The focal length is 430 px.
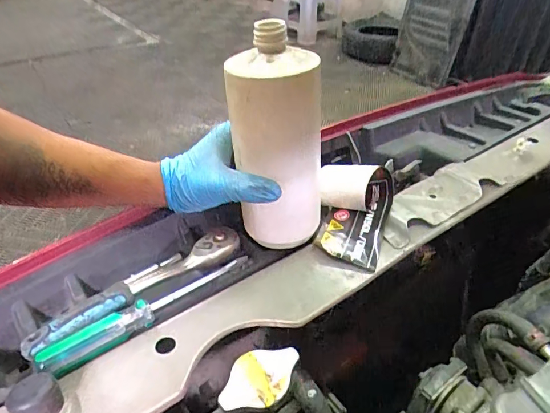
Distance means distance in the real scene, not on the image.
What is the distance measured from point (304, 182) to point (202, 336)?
152 mm

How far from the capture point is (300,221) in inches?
15.94

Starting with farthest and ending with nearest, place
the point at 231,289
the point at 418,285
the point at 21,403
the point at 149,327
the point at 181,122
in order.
the point at 181,122
the point at 418,285
the point at 231,289
the point at 149,327
the point at 21,403

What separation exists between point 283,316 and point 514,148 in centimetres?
42.5

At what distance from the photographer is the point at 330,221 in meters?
0.46

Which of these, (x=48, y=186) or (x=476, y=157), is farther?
(x=476, y=157)

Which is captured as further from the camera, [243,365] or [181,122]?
[181,122]

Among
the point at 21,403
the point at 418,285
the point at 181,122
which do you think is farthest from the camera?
the point at 181,122

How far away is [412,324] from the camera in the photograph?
571 mm

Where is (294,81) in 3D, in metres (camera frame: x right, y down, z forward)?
(0.015, -0.096, 0.329)

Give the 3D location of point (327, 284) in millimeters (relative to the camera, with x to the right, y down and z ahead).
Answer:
(48, 70, 386)

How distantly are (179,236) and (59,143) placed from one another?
14.3 centimetres

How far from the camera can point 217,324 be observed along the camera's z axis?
1.151 feet

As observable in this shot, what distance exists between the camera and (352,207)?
46.8 cm

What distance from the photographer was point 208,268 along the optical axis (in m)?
0.41

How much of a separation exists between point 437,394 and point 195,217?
1.019 feet

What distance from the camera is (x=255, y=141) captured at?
39.1cm

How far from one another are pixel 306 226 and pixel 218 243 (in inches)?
3.45

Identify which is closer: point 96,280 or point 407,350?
point 96,280

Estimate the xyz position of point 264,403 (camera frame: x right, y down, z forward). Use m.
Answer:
(-0.007, 0.136, 0.295)

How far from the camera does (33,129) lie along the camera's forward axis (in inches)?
15.21

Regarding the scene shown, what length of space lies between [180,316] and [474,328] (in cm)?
32.2

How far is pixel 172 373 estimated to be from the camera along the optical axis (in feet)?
1.03
